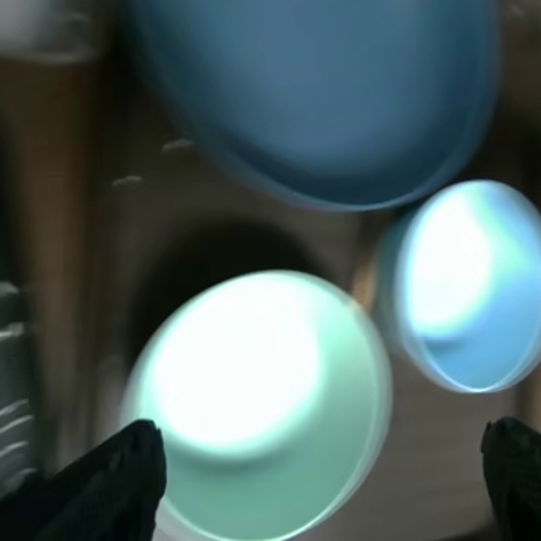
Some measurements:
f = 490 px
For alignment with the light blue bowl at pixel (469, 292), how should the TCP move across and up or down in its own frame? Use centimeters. right: 10.0 cm, down: 8.5 cm
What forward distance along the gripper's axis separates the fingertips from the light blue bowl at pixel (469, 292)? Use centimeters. 21.9 cm
